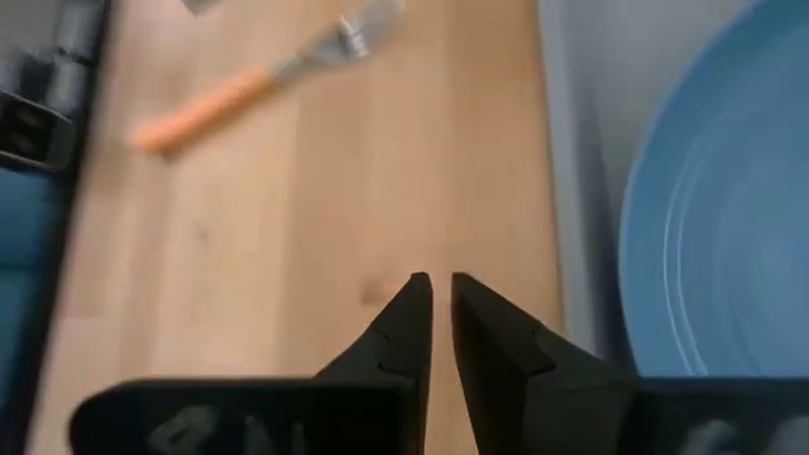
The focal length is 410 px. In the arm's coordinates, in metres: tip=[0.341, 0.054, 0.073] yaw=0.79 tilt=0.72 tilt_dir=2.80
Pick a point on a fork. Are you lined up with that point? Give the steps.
Fork: at (360, 29)
Where the gripper would land if lowered vertically: (490, 318)
Offset right in the picture ≈ -0.068 m
Offset up in the picture ≈ 0.174 m
Picture right, in the arm's axes = (cos(yaw), sin(yaw)) = (cos(0.79), sin(0.79)) = (0.704, 0.710)
Picture up, in the arm's axes = (-sin(yaw), cos(yaw)) = (-0.710, 0.704)
Move = offset right × picture right + offset up × picture up = -0.068 × (0.704, 0.710) + 0.174 × (-0.710, 0.704) = (-0.171, 0.074) m
Goal = tip + move = (0.341, 0.054) + (-0.171, 0.074) = (0.170, 0.128) m
Distance to move = √((-0.171)² + 0.074²) = 0.186 m
Lined up (within 0.02 m)? 0.186 ≥ 0.02, so no
